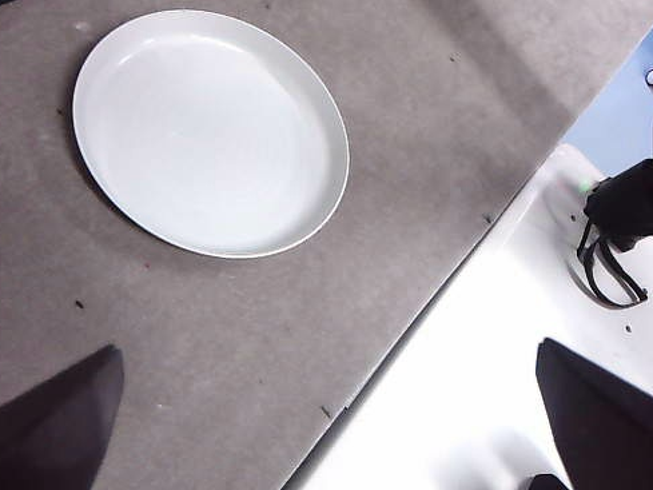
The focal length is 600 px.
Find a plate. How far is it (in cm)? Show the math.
Pixel: (210, 132)
Edge pixels: (91, 54), (331, 214)
Apparent span = sqrt((331 - 91)^2 + (214 - 54)^2) = 288 px
Real span ≈ 18.8 cm
Depth = focal length * real span / apparent span = 600 * 18.8 / 288 = 39.2 cm
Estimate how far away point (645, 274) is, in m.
0.57
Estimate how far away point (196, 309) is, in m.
0.37
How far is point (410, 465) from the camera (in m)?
0.39
